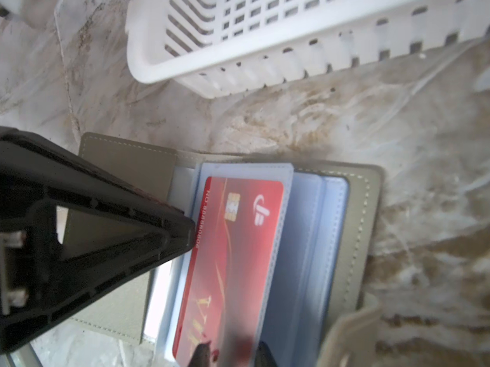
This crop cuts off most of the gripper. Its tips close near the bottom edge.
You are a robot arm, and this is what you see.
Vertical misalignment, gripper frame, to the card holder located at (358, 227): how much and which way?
Looks like 3.8 centimeters up.
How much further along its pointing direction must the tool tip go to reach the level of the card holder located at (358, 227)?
2.3 centimeters in the pointing direction.
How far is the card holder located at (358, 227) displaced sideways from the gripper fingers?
4.7 centimeters to the right, approximately.
